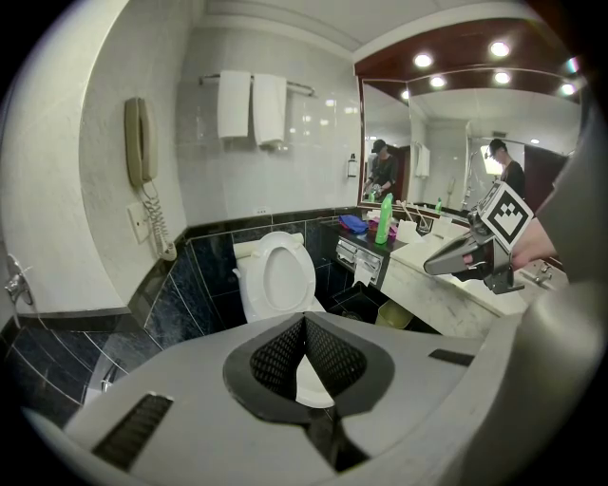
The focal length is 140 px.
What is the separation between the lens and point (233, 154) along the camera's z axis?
605 mm

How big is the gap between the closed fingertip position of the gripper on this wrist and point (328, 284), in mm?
1240

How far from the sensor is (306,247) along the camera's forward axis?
39.89 inches

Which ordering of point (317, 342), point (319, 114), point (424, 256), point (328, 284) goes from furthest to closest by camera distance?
1. point (328, 284)
2. point (319, 114)
3. point (424, 256)
4. point (317, 342)

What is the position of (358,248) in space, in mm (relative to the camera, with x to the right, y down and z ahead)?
(295, 34, 732)

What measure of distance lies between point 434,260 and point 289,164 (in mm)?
792

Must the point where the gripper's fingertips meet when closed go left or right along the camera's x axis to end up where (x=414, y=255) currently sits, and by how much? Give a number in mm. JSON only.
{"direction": "right", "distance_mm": 479}

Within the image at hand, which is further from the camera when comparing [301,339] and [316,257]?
[316,257]

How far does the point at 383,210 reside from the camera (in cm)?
59.1

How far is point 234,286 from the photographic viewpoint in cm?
85.8

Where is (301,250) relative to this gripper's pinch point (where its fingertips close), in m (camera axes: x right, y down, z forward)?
(-0.015, -0.013, 0.598)

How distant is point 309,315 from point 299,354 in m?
0.034

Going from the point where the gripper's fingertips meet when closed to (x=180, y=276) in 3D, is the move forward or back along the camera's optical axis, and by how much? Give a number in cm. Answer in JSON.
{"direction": "forward", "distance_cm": 34.2}

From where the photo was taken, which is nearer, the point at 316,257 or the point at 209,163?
the point at 209,163

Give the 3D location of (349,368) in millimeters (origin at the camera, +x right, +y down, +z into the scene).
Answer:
(24, 67, 59)

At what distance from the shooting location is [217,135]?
1.749ft

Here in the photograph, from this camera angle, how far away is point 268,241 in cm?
63.1

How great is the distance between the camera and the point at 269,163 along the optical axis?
2.308 ft

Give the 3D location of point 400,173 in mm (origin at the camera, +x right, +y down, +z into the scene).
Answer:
(744, -526, 912)

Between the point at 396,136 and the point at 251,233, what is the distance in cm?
126.3

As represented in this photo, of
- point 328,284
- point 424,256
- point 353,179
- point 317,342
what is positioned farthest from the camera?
point 328,284

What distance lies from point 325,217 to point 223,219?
653 millimetres

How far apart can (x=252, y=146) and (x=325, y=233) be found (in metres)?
0.683

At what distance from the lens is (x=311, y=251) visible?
1.048 m

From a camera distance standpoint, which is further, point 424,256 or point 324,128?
point 324,128

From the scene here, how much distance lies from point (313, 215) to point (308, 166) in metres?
0.318

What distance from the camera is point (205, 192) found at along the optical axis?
61.0 centimetres
